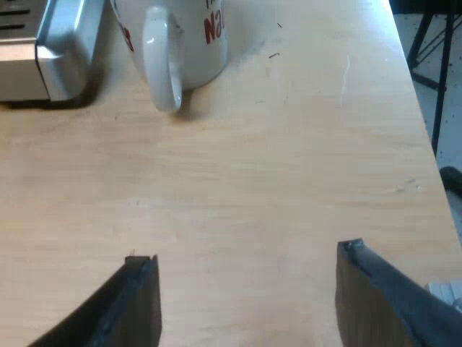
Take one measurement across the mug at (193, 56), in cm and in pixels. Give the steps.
Real size ≈ 7.6 cm
Edges: (132, 56), (227, 56)
Apparent size = 227 - 132 = 95 px
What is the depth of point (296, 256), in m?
0.290
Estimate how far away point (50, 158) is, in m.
0.338
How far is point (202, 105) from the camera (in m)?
0.358
